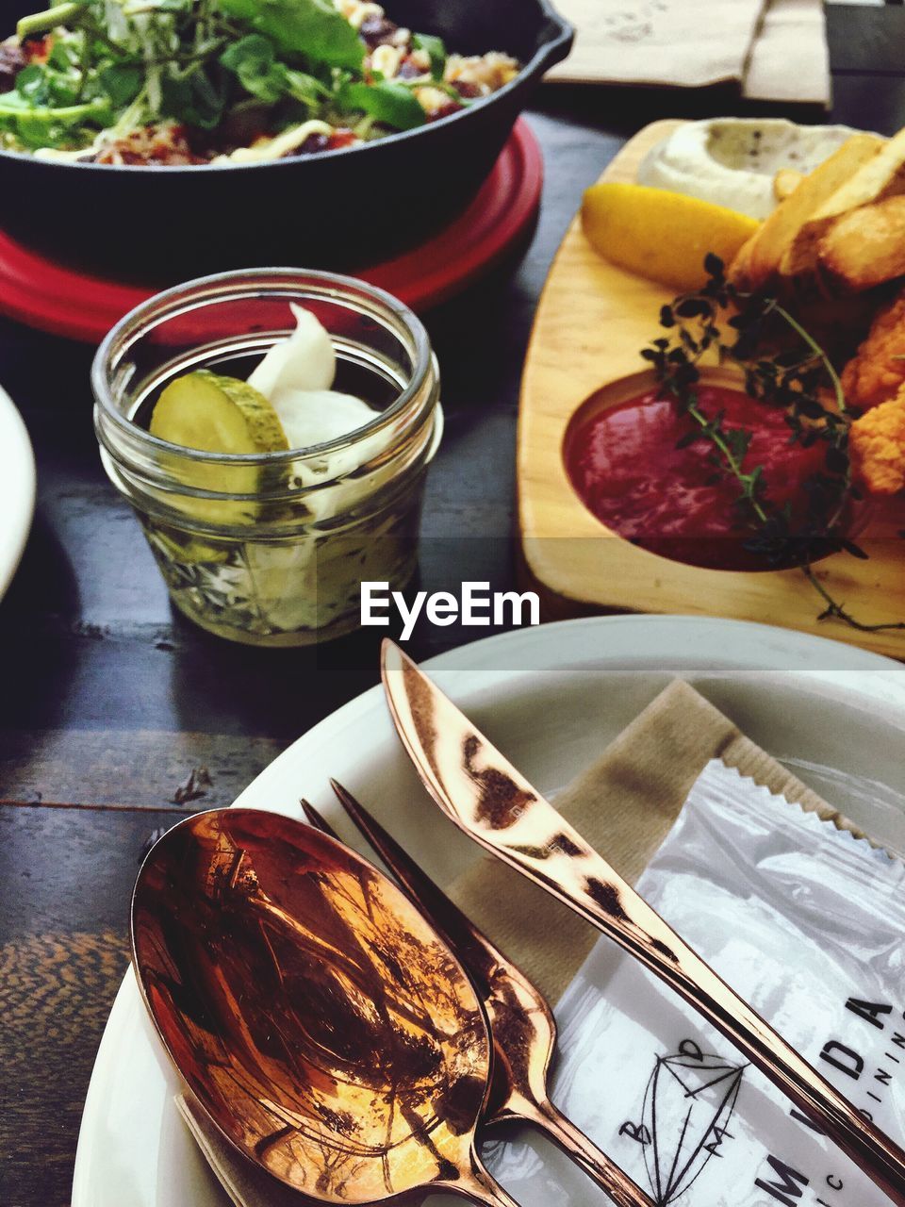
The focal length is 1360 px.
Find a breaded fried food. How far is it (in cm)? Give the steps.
Location: (806, 206)
Edges: (732, 279), (870, 134)
Size in the image = √((870 − 732)² + (279 − 134)²) = 200 px
Actual size ≈ 5.0 cm
Distance = focal length × actual size ÷ size in the image = 1360 × 5.0 ÷ 200 = 34.0 cm
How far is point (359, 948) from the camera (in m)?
0.239
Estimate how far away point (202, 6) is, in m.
0.357
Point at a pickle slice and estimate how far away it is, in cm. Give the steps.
Location: (218, 430)
Edges: (205, 370), (232, 524)
Size in the image = √((232 − 205)² + (524 − 370)²) = 156 px
Actual size ≈ 3.1 cm
Distance = focal length × actual size ÷ size in the image = 1360 × 3.1 ÷ 156 = 27.0 cm
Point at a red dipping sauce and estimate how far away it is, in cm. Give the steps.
Location: (683, 477)
Edges: (567, 462), (801, 487)
Size in the image = √((801 − 567)² + (487 − 462)²) = 235 px
Actual size ≈ 5.6 cm
Distance = focal length × actual size ÷ size in the image = 1360 × 5.6 ÷ 235 = 32.4 cm
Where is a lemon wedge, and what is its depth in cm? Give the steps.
Location: (662, 232)
Edges: (582, 218), (741, 245)
Size in the image = √((741 − 582)² + (245 − 218)²) = 161 px
Actual size ≈ 4.4 cm
Distance = focal length × actual size ÷ size in the image = 1360 × 4.4 ÷ 161 = 37.2 cm
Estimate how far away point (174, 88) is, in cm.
35.7
